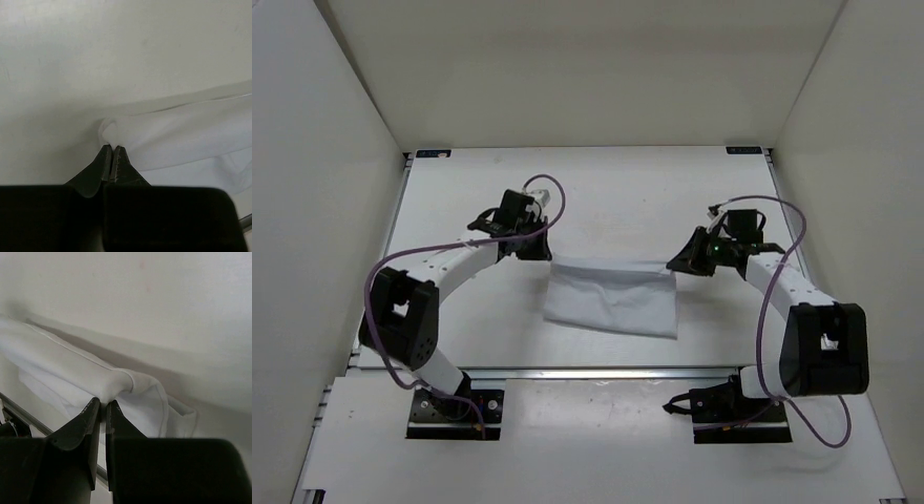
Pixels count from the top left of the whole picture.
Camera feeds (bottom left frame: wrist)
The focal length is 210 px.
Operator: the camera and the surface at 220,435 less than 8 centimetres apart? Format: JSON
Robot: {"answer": false}
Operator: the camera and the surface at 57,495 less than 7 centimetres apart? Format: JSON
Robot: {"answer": true}
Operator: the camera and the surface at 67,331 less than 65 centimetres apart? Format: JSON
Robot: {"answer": true}
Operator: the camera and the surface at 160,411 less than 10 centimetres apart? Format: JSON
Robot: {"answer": false}
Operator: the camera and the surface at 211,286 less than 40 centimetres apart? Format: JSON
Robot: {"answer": true}
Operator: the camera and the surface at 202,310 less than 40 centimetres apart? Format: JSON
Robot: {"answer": true}
